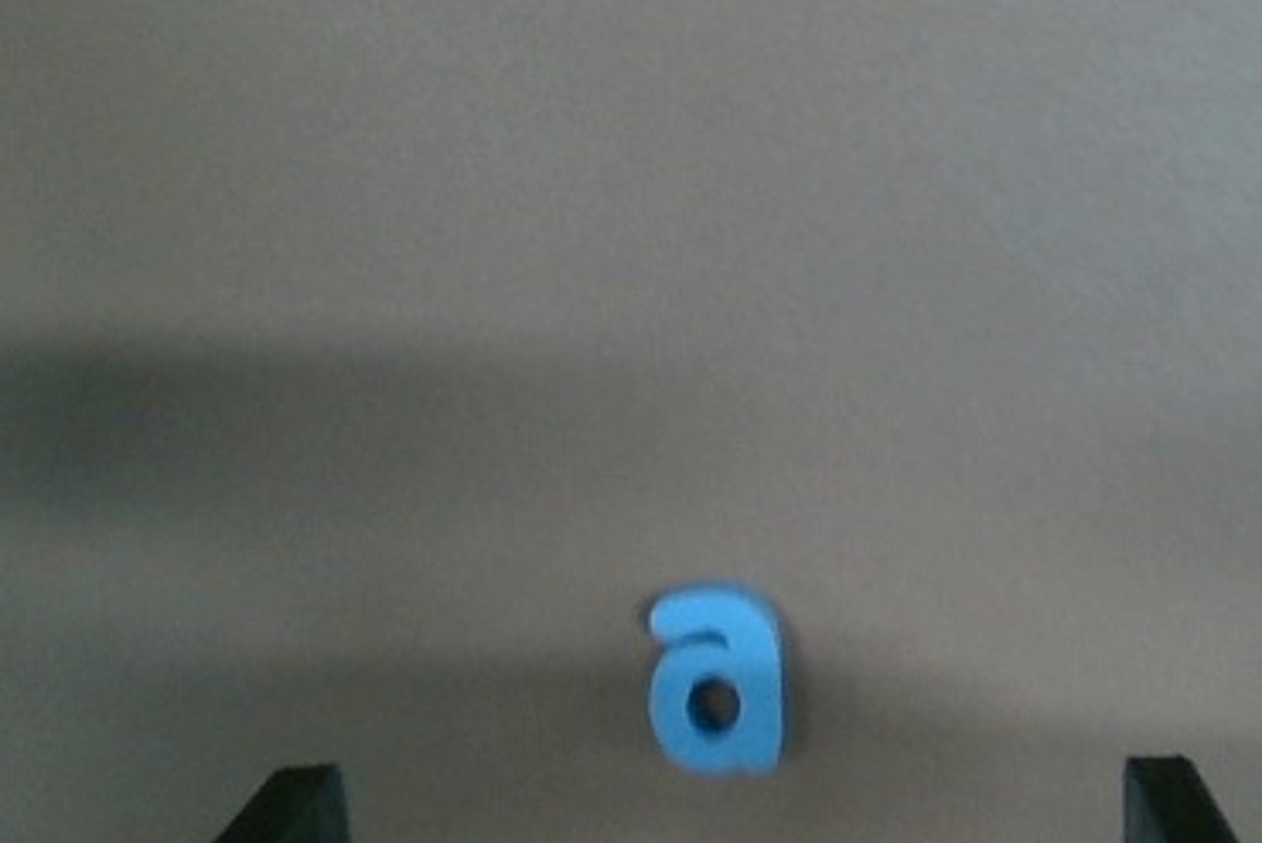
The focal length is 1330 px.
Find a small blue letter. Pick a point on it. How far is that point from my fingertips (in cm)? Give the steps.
Where the fingertips would meet: pixel (739, 779), depth ≈ 16.4 cm
Small blue letter: pixel (724, 677), depth ≈ 24.3 cm
Ahead = object depth − fingertip depth = 24.3 − 16.4 = 7.9 cm
Right of the fingertips ≈ -0.8 cm
Down from the fingertips ≈ 1.0 cm
Distance = √(ahead² + right² + down²) = √(7.9² + (-0.8)² + 1.0²) = 8.0 cm
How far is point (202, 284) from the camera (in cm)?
25.2
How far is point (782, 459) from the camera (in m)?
0.25
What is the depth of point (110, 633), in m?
0.26
